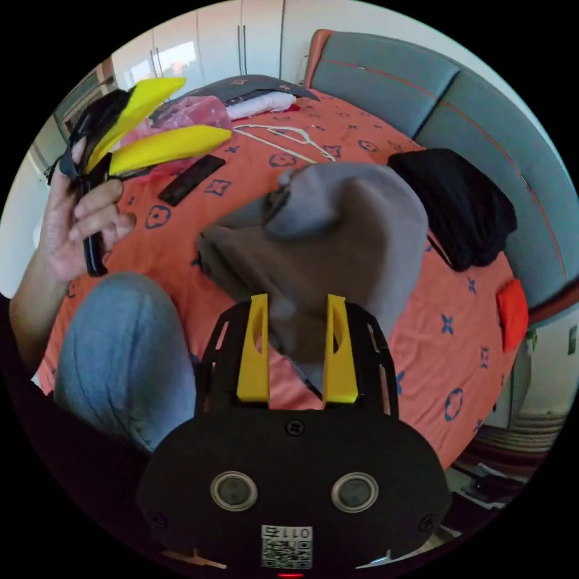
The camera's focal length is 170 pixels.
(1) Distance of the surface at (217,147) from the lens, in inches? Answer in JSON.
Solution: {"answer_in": 13.9}
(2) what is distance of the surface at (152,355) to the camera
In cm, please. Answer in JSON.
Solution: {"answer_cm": 13.6}
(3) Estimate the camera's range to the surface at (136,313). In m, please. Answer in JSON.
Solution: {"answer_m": 0.133}
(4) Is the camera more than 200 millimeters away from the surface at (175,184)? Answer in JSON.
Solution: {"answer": true}
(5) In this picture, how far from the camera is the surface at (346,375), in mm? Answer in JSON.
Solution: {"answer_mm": 65}
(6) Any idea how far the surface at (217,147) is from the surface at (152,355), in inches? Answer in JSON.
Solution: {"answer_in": 20.9}
